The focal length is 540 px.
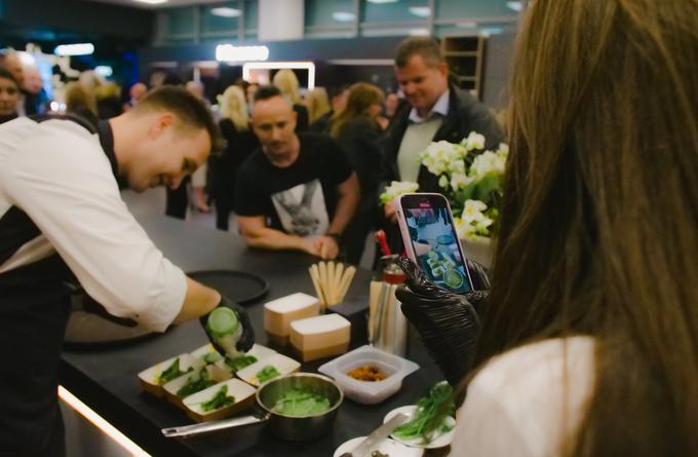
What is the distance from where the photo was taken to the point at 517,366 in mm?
506

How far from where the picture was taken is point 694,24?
1.72 ft

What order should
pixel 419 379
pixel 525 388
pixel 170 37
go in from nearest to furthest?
1. pixel 525 388
2. pixel 419 379
3. pixel 170 37

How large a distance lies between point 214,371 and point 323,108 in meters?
4.51

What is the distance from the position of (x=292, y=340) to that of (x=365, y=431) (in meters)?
0.41

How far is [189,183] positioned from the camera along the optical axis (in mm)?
6281

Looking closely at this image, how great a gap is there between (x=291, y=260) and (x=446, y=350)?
149 cm

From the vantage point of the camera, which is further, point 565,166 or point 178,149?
point 178,149

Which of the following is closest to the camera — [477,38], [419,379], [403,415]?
[403,415]

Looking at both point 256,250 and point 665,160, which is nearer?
point 665,160

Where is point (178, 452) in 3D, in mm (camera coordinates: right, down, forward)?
(-349, 457, 1110)

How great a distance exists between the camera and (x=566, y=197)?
600 mm

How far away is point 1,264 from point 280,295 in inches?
35.7

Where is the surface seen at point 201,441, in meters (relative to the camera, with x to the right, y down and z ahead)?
(-0.30, 0.43, 1.10)

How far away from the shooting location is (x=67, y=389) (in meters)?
1.46

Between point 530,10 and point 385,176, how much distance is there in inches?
97.9

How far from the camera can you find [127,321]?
154cm

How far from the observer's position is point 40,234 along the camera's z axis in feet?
4.03

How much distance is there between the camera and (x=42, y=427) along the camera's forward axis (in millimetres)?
1289

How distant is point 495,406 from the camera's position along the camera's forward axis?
0.50m

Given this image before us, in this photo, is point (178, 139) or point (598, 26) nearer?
point (598, 26)

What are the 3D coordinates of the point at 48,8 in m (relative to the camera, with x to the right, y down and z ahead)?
(-6.43, -4.71, 11.64)

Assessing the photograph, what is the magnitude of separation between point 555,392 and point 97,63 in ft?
53.2
